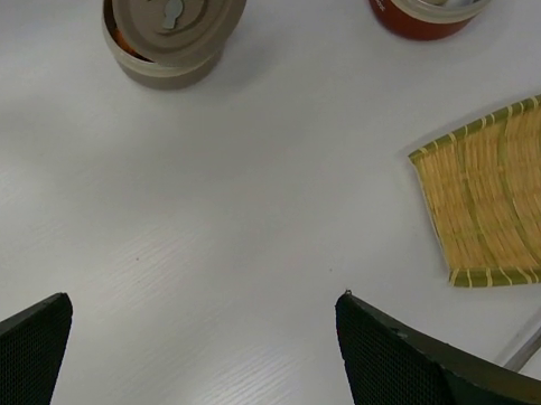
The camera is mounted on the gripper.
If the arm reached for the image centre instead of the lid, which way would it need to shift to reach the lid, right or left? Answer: left
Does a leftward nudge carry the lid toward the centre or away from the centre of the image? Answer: away from the centre
